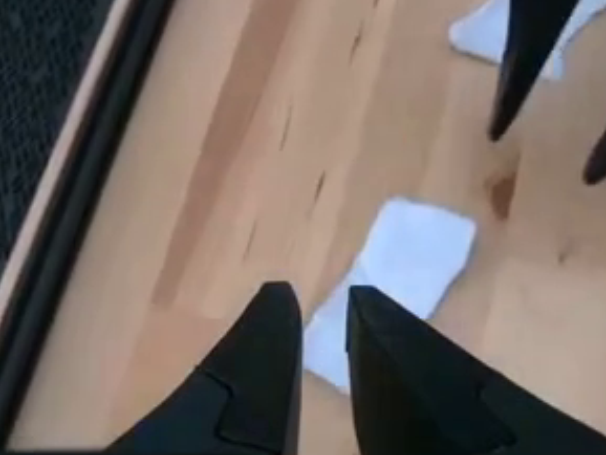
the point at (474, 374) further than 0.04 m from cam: yep
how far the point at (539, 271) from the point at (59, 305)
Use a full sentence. From the point at (539, 271) to the point at (59, 305) it is 0.260 m.
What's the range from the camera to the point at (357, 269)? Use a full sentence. The distance from the camera to the point at (357, 269) comes out to 0.358 m.
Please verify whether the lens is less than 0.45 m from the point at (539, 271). yep
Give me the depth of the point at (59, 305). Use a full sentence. Measured from the camera, the point at (59, 305) is 0.383 m away.
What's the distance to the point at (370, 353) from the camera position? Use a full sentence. Seen from the camera, the point at (370, 353) lies at a depth of 0.089 m.
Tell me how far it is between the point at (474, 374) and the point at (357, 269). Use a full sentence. Measured point to point, the point at (474, 374) and the point at (357, 269) are 0.283 m apart.
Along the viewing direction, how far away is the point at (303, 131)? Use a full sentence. By my estimate, the point at (303, 131) is 0.389 m from the camera.
